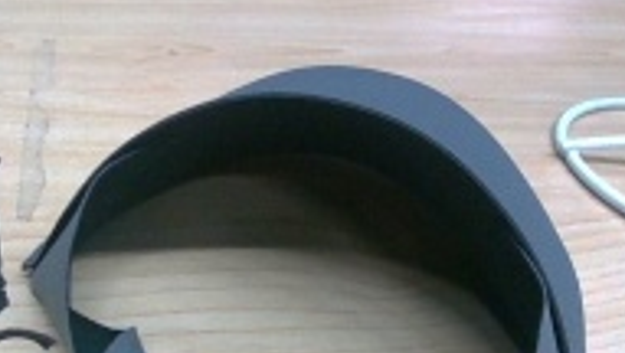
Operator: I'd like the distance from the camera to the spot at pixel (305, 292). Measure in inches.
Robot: About 9.0 inches.
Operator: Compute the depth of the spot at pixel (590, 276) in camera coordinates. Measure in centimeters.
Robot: About 25.6 centimeters.
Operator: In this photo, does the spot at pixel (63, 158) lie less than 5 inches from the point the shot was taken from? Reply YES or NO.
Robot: NO.
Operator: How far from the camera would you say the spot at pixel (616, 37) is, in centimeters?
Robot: About 47.5 centimeters.
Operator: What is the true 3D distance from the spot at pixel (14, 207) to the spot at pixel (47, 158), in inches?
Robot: About 1.3 inches.
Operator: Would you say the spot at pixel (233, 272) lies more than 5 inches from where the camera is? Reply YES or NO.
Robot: YES.
